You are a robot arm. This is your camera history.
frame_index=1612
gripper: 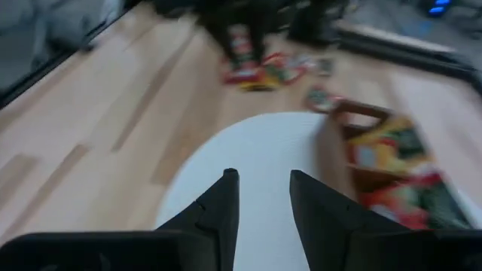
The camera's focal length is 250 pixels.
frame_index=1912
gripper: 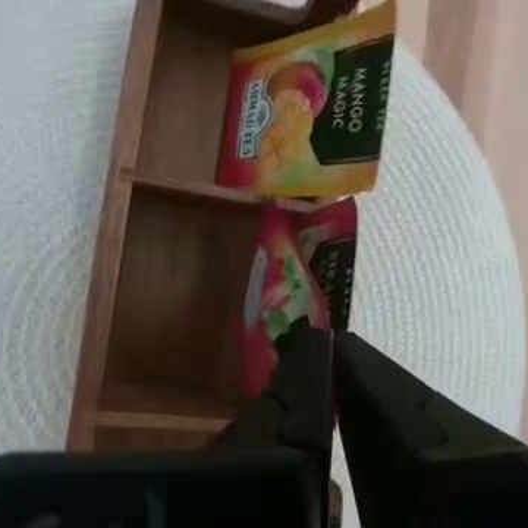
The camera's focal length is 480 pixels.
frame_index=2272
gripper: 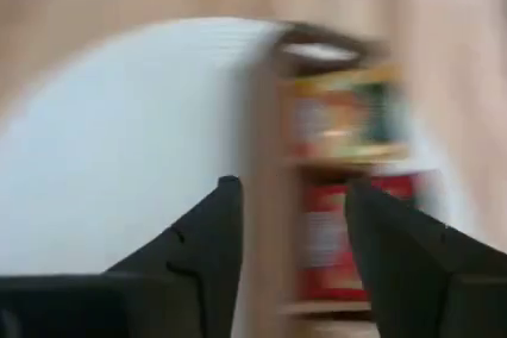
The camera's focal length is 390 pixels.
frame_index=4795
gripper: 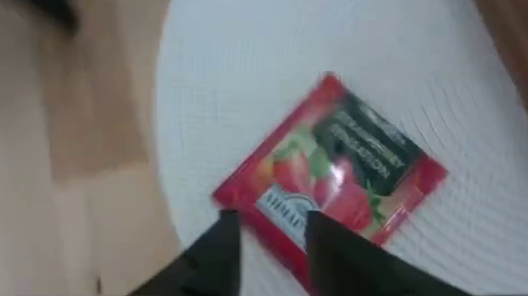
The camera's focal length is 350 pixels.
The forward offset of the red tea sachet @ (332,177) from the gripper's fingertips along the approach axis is 4 centimetres.
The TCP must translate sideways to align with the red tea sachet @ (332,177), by 3 centimetres to the right.
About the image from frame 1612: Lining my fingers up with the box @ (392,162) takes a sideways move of 14 centimetres to the right.
